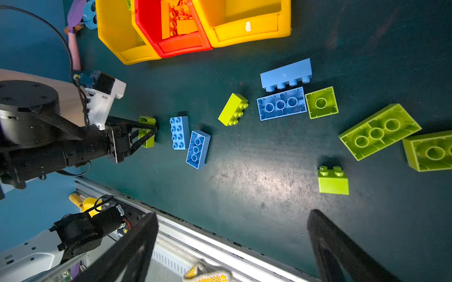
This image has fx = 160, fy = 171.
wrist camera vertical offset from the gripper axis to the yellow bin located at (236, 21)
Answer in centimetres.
11.4cm up.

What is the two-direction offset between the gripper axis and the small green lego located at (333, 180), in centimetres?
13.4cm right, then 5.3cm down.

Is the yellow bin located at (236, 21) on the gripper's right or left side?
Right.

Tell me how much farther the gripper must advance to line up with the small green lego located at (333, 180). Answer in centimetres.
Around 8.6cm.

